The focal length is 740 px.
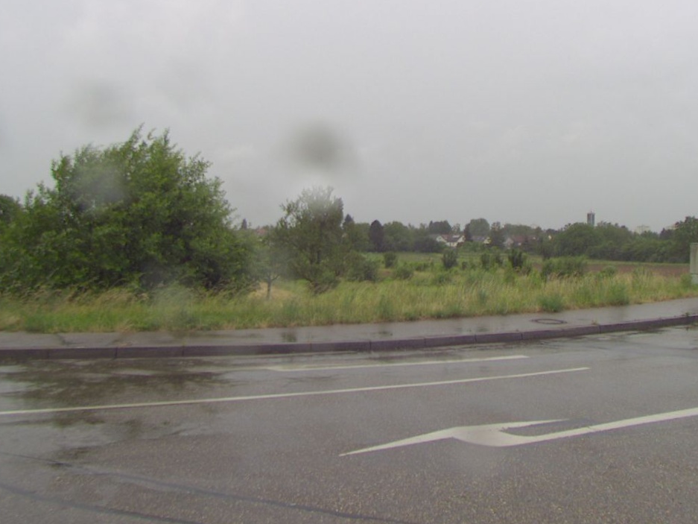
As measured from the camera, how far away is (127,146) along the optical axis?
2190 cm

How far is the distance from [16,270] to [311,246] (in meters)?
28.2

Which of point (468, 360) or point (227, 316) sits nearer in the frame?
point (468, 360)

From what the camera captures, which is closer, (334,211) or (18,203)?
(18,203)

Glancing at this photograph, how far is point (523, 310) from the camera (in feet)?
52.7

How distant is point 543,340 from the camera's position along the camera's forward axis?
13.3m

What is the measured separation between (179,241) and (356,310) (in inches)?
327

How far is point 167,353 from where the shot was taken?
11.4 meters

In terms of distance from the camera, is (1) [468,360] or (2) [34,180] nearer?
(1) [468,360]

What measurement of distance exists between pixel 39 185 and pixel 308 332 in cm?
1578

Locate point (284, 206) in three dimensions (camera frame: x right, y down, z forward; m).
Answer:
(-4.23, -3.57, 49.02)

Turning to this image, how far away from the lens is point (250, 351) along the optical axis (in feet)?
38.2

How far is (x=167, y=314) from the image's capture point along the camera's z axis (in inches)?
546

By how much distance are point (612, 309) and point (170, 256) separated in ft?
40.7

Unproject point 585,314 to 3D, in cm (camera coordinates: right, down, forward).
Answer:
(489, 104, 1532)

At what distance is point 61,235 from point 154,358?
1101 centimetres

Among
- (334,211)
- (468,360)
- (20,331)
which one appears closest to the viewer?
(468,360)

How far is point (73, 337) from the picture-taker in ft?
39.9

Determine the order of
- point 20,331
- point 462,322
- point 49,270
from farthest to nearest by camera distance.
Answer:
point 49,270
point 462,322
point 20,331

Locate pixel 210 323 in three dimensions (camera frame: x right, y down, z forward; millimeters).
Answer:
(-2557, 1081, 13705)

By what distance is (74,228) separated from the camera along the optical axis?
22376 millimetres

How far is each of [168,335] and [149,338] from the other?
31cm

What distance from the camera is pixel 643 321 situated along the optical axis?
14.9 meters
